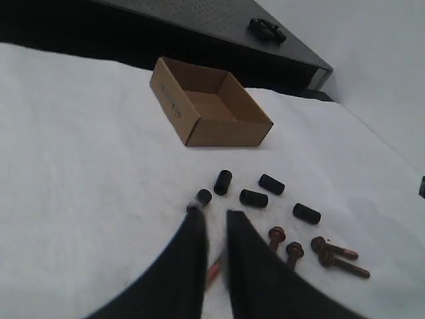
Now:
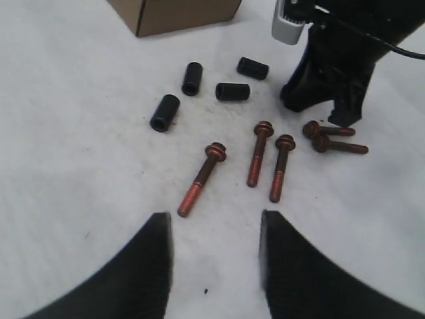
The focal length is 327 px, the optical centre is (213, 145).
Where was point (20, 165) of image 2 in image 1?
[86, 218]
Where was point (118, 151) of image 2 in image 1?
[158, 225]
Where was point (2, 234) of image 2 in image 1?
[62, 267]
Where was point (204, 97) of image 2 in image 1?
[230, 198]
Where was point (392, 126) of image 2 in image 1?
[393, 259]
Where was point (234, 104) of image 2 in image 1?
[253, 208]
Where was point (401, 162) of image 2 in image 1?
[400, 293]
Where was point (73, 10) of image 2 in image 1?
[143, 119]
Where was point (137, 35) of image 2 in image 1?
[186, 145]
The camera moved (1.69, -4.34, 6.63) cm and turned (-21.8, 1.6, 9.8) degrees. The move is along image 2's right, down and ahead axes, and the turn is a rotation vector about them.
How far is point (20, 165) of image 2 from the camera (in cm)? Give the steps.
Match in image 1: (86, 218)
Lens distortion: small
Corrected for the turn = (86, 218) rotated by (21.8, -1.6, -9.8) degrees = (82, 114)
Parallax in x = 82 − 20 = 62 px
Pixels from centre = 82 − 213 = -131 px
Depth = (focal length × move right − pixels from centre × move ahead) / parallax = (327 × 1.69 − (-131) × 6.63) / 62 = (552.63 − (-868.53)) / 62 = 1421.16 / 62 = 22.9 cm
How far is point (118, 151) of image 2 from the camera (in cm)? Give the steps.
Match in image 1: (158, 225)
Lens distortion: small
Corrected for the turn = (158, 225) rotated by (21.8, -1.6, -9.8) degrees = (154, 108)
Parallax in y = 108 − 151 = -43 px
Pixels from centre = 108 − 145 = -37 px
Depth = (focal length × move down − pixels from centre × move ahead) / parallax = (327 × (-4.34) − (-37) × 6.63) / (-43) = (-1419.18 − (-245.31)) / (-43) = -1173.87 / (-43) = 27.3 cm
